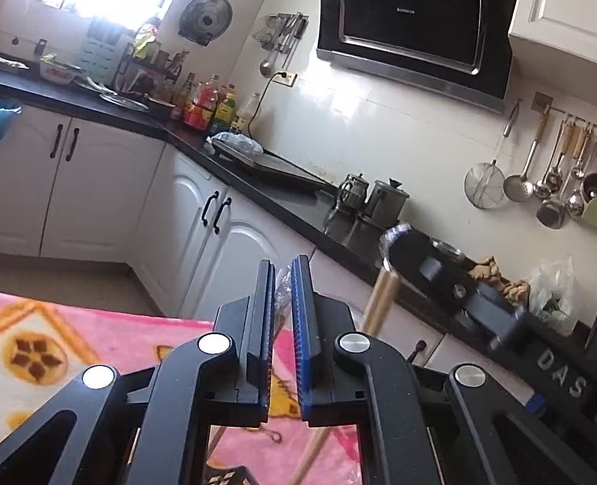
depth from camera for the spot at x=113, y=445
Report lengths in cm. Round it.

6

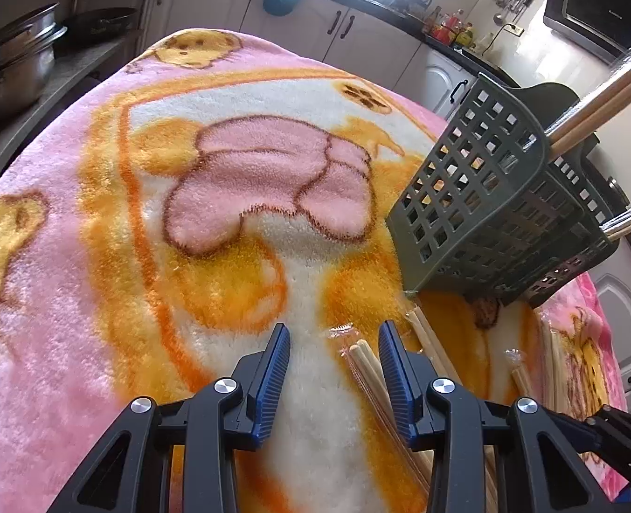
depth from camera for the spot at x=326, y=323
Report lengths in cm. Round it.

13

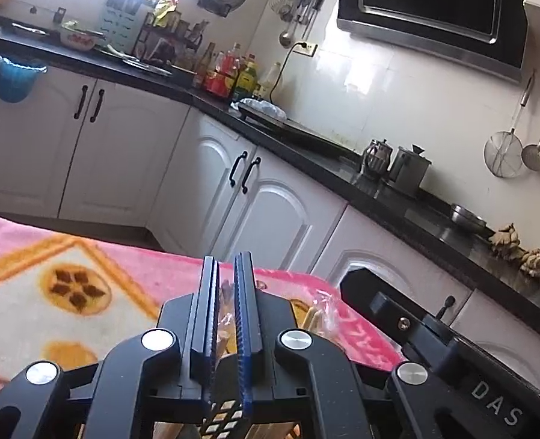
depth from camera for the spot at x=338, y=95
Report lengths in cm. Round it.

163

